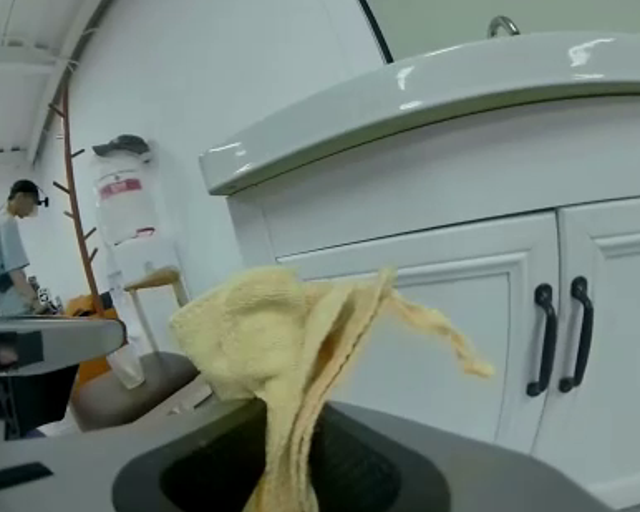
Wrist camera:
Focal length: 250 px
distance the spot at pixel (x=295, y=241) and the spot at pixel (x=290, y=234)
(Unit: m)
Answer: About 0.010 m.
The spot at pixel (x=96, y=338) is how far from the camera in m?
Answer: The camera is 0.126 m from the spot at pixel (x=96, y=338).
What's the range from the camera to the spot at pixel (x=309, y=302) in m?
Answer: That's 0.099 m.
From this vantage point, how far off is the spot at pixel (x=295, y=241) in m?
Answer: About 0.282 m from the camera.
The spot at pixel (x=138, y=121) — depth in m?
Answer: I'd say 1.074 m.
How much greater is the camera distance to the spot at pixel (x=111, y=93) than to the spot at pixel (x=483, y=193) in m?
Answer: Roughly 0.950 m farther from the camera.
